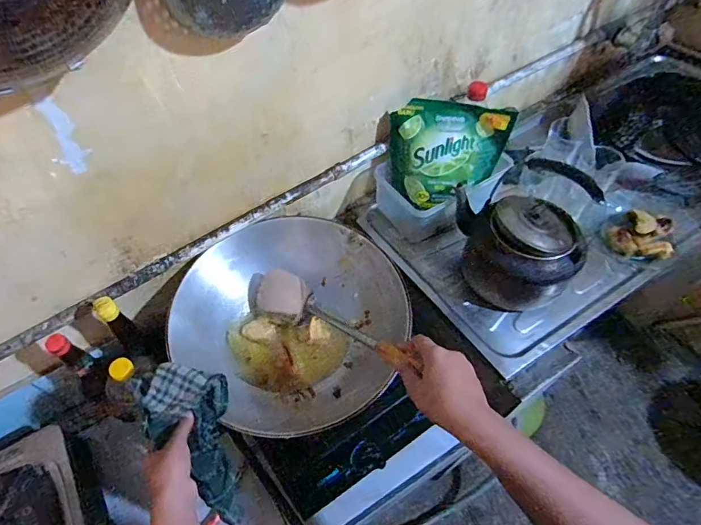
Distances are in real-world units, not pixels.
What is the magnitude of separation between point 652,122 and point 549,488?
0.995 meters

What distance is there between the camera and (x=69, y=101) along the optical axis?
1.622 ft

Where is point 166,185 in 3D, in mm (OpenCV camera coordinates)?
(-281, -118, 657)

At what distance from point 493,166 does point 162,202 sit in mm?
583

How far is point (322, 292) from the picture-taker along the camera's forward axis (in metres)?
0.820

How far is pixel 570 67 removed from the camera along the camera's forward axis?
3.709 ft

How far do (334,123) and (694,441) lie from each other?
153.6 cm

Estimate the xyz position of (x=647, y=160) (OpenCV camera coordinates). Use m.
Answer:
(0.691, -0.239, 1.143)

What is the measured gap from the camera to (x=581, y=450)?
1.419 metres

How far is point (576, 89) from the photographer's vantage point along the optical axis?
3.843 ft

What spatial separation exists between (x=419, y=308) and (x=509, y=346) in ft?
0.512

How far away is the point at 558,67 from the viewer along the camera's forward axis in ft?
3.587

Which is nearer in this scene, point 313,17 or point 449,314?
point 313,17

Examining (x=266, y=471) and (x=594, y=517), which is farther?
(x=266, y=471)

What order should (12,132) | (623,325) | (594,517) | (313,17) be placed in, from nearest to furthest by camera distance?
(594,517)
(12,132)
(313,17)
(623,325)

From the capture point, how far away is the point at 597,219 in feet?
2.931

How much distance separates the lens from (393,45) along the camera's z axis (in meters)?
0.743

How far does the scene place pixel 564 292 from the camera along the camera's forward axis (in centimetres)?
82.5

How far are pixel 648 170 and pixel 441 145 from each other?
0.633 metres

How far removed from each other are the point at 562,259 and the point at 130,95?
0.642 m

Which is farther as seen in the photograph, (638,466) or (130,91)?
(638,466)

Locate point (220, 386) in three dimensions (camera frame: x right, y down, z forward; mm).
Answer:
(-183, 173, 603)

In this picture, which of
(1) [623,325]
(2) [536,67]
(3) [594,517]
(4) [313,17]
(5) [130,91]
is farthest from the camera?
(1) [623,325]
